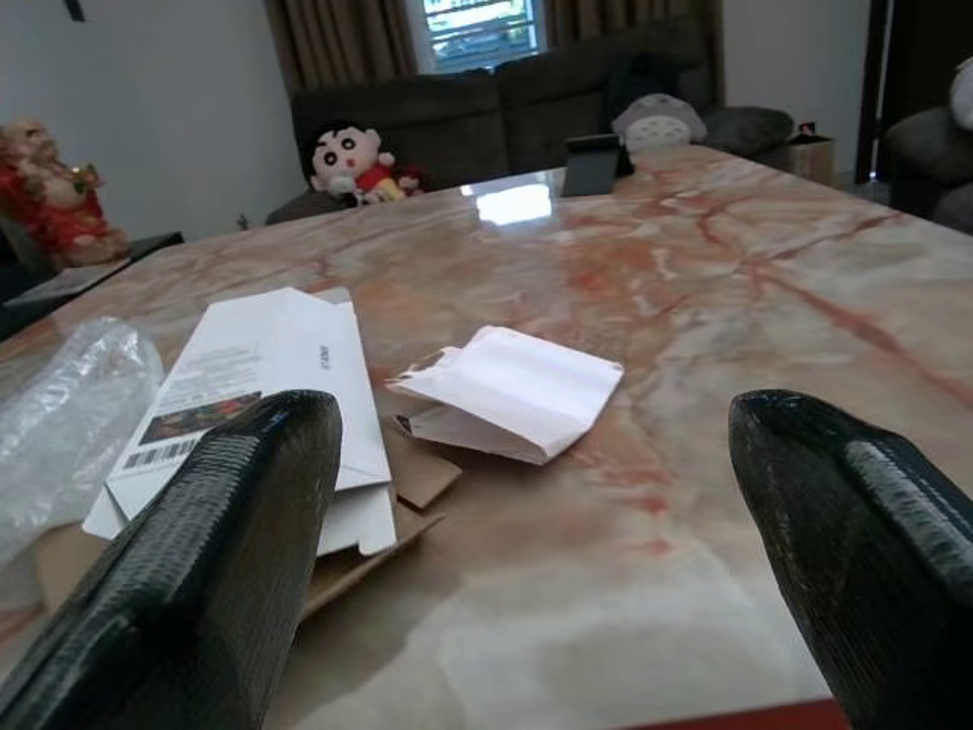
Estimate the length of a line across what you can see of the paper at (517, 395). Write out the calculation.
True span ≈ 10.3 cm
Endpoints: (408, 371), (598, 413)
Apparent span = √((598 − 408)² + (413 − 371)²) = 195 px
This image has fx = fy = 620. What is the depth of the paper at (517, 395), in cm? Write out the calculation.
Depth = focal length × true span ÷ apparent span = 620 × 10.3 ÷ 195 = 32.7 cm
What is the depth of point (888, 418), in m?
0.277
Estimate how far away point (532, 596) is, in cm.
22.4
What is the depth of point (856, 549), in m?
0.068
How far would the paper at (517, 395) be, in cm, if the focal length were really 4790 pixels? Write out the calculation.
Depth = focal length × true span ÷ apparent span = 4790 × 10.3 ÷ 195 = 253.0 cm
